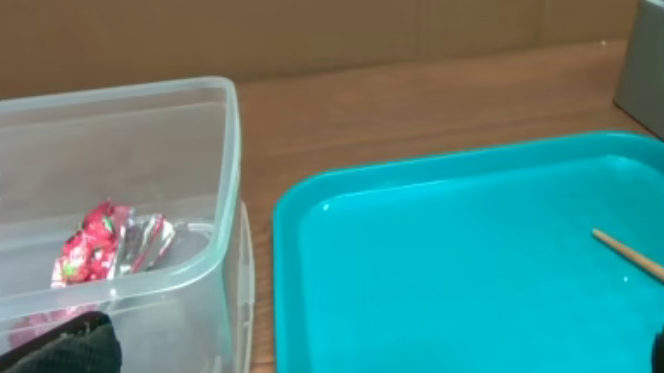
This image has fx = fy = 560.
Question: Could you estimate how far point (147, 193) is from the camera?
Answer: Depth: 39.1 cm.

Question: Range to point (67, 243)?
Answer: Depth: 36.2 cm.

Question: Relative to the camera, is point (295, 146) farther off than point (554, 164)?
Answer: yes

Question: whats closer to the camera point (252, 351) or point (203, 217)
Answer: The nearer one is point (252, 351).

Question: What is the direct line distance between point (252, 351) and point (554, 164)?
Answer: Best guess: 26.2 cm.

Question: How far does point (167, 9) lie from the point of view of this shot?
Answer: It's roughly 56.4 cm from the lens.

